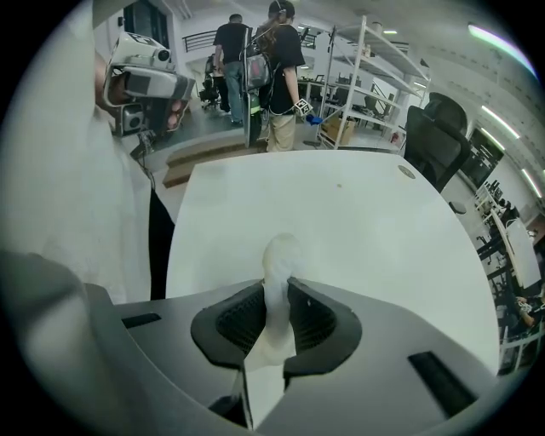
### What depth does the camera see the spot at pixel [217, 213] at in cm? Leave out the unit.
15.9

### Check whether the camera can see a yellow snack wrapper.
No

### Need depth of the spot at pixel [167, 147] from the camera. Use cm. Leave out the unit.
165.8

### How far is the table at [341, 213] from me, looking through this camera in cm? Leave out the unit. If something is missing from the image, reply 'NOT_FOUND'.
16.4

